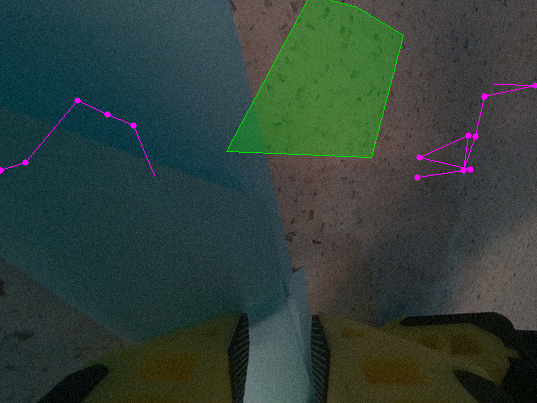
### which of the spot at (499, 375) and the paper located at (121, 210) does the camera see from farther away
The spot at (499, 375).

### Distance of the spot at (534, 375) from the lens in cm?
It's 10.9 cm away.

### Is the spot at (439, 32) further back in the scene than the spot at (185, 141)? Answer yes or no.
Yes

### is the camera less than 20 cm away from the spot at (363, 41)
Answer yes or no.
Yes

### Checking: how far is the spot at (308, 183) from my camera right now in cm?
Around 10.9 cm.

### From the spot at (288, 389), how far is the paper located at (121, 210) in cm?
My estimate is 7.9 cm.

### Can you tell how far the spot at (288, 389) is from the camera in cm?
It's roughly 11.1 cm from the lens.

